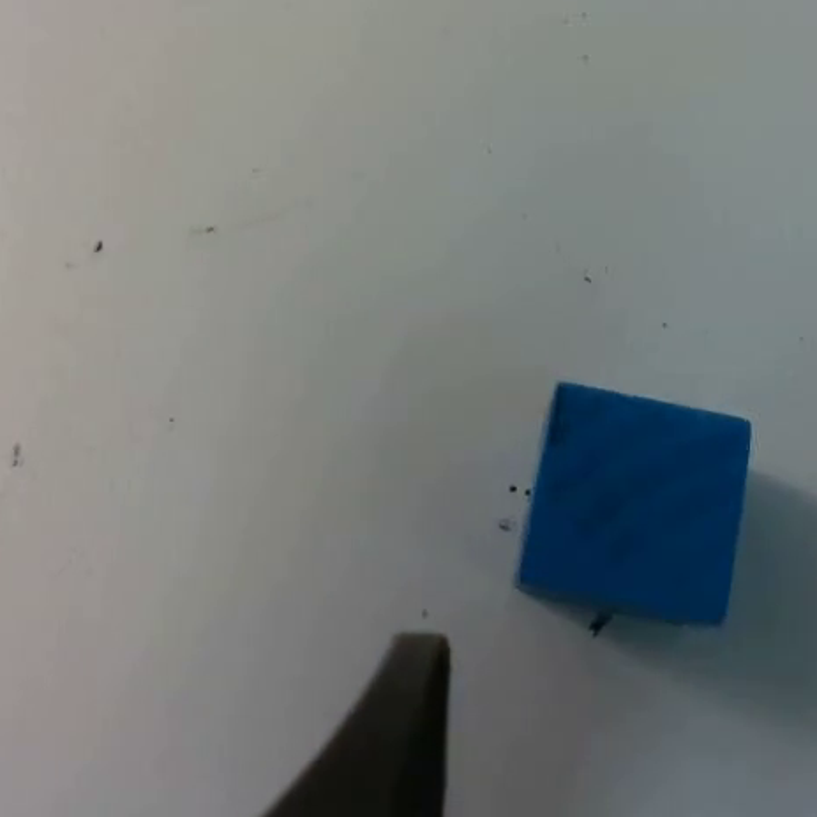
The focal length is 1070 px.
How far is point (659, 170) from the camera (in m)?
0.331
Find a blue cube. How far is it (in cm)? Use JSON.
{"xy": [643, 477], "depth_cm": 25.9}
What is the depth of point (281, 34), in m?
0.342
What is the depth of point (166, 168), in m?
0.332
